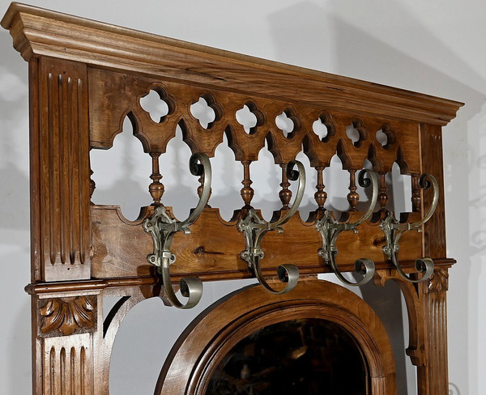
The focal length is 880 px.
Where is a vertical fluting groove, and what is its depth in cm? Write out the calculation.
Position in the image: (51, 168)
Opposite edges: (49, 73), (53, 264)
Apparent size = √((53 − 49)² + (264 − 73)²) = 191 px
Physical size ≈ 29.1 cm
Distance from the camera = focal length × physical size / apparent size = 880 × 29.1 / 191 = 134.1 cm
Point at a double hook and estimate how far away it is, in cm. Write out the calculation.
Position in the image: (168, 233)
Opposite edges: (172, 304), (193, 154)
Apparent size = √((193 − 172)² + (304 − 154)²) = 151 px
Physical size ≈ 24.7 cm
Distance from the camera = focal length × physical size / apparent size = 880 × 24.7 / 151 = 143.9 cm
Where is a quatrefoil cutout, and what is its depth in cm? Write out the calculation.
Position in the image: (157, 104)
Opposite edges: (149, 91), (165, 117)
Apparent size = √((165 − 149)² + (117 − 91)²) = 31 px
Physical size ≈ 5.9 cm
Distance from the camera = focal length × physical size / apparent size = 880 × 5.9 / 31 = 167.5 cm
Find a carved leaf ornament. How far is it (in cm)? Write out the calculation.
Position in the image: (67, 315)
Opposite edges: (42, 319), (93, 309)
Apparent size = √((93 − 42)² + (319 − 309)²) = 52 px
Physical size ≈ 7.9 cm
Distance from the camera = focal length × physical size / apparent size = 880 × 7.9 / 52 = 133.7 cm
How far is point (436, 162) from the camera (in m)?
1.854
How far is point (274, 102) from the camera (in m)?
1.611
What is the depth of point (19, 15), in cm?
129.6
